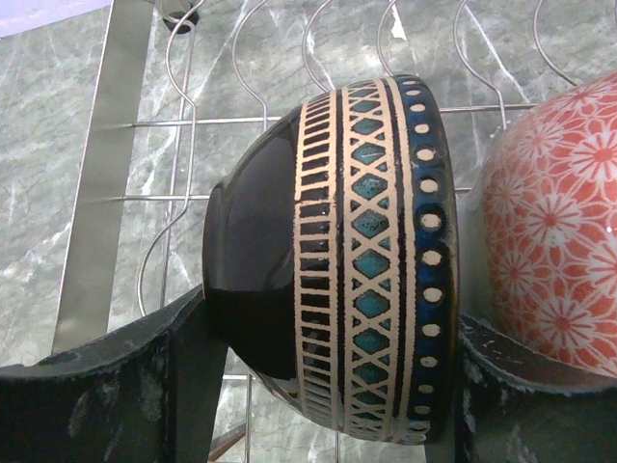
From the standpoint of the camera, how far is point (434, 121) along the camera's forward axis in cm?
8.9

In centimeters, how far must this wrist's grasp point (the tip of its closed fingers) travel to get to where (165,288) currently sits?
13.4

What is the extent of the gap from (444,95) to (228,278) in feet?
0.66

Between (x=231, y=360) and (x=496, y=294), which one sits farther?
(x=231, y=360)

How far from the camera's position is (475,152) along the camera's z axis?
0.23m

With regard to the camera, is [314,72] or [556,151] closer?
[556,151]

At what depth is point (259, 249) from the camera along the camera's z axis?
0.312 feet

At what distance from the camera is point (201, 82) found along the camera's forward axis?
0.28 meters

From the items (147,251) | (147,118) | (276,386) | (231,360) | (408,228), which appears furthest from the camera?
(147,118)

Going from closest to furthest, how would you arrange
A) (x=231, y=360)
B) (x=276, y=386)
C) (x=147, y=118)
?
(x=276, y=386) < (x=231, y=360) < (x=147, y=118)

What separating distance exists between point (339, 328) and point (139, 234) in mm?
208

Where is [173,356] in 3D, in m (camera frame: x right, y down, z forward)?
(-0.030, 0.028, 0.095)

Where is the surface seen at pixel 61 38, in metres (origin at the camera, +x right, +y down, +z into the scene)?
(-0.181, -0.142, 0.318)

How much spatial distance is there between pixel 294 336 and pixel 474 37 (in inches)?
9.51

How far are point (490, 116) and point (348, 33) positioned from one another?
107 mm

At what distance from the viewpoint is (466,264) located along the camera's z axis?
12.1 cm

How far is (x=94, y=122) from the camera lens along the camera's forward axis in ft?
0.65

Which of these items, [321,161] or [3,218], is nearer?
[321,161]

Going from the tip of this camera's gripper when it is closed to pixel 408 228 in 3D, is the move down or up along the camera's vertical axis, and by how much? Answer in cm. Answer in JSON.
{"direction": "up", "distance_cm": 1.9}

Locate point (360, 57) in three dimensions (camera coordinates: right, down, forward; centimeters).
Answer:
(3.3, -11.1, 26.5)

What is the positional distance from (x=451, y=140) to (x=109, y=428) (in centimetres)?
22.2

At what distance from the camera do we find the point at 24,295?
0.27 meters

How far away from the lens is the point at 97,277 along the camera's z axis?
19.5cm

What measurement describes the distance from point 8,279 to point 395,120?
281 millimetres

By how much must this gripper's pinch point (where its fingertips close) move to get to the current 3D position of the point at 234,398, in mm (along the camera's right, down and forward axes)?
(-44, 71, 76)

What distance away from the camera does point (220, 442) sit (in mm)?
221

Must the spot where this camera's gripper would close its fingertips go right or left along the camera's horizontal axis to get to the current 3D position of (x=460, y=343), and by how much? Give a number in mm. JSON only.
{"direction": "right", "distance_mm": 27}
